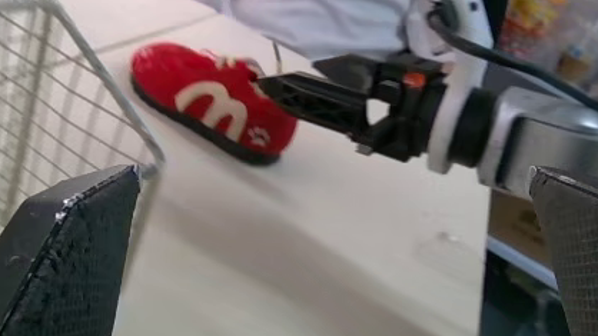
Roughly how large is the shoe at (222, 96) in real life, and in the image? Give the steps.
True size ≈ 15.1 cm
Edges: (142, 48), (292, 138)
Size in pixels = √((292 − 142)² + (138 − 48)²) = 175 px
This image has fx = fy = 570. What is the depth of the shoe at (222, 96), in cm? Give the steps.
Depth = focal length × true size ÷ size in pixels = 570 × 15.1 ÷ 175 = 49.2 cm
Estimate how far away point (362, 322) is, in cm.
34.9
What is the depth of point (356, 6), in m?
1.022
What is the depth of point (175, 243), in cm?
34.5
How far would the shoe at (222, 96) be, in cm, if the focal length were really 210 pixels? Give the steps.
Depth = focal length × true size ÷ size in pixels = 210 × 15.1 ÷ 175 = 18.1 cm
